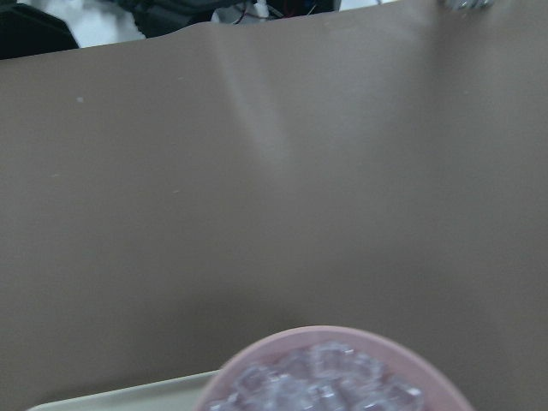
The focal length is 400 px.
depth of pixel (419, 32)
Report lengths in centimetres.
50.7 cm

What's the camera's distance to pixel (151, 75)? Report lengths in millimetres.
462 mm

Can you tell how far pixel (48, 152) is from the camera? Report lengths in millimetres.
418 mm

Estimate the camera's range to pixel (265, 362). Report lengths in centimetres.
28.9 cm

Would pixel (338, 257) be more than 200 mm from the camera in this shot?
yes

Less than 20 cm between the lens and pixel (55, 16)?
no

